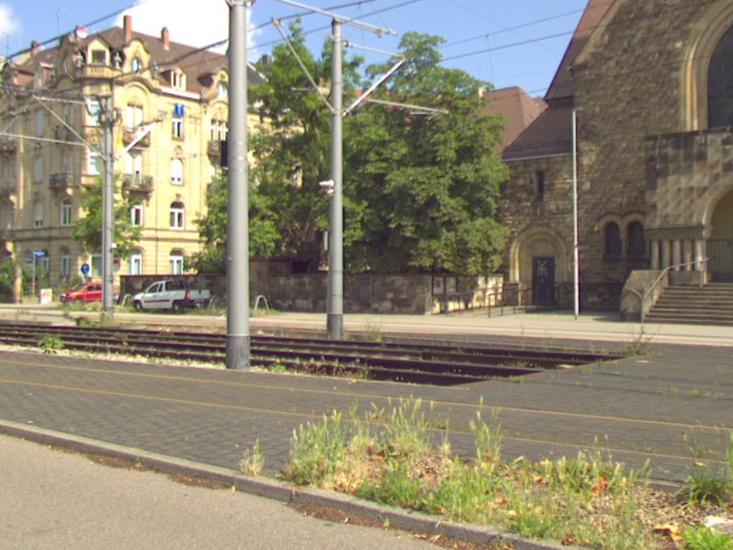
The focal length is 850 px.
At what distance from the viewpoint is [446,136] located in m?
35.2

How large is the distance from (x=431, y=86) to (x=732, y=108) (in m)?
12.3

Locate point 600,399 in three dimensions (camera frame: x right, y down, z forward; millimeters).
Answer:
(2457, 1275, 9080)

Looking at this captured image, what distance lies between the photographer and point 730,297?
98.7 feet

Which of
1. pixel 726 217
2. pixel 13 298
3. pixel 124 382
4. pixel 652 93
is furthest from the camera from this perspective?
pixel 13 298

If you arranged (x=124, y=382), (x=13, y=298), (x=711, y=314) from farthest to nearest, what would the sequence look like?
1. (x=13, y=298)
2. (x=711, y=314)
3. (x=124, y=382)

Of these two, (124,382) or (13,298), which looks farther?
(13,298)

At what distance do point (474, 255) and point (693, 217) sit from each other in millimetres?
8515

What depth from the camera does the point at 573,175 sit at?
3842 centimetres

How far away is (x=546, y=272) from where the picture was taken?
39674mm

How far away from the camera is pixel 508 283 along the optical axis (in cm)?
4038

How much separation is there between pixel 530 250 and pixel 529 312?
442 centimetres

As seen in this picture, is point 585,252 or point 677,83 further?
point 585,252

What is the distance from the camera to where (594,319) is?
1333 inches

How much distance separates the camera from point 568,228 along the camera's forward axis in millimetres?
38499

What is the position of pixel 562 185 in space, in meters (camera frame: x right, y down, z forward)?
(8.83, -4.00, 38.78)

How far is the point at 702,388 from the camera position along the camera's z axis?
1023cm

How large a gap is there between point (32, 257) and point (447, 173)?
42957 millimetres

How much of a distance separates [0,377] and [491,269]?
90.4ft

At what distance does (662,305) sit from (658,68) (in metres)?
10.9

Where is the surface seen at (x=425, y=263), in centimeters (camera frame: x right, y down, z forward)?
(242, -48, 3497)

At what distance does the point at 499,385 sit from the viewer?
416 inches
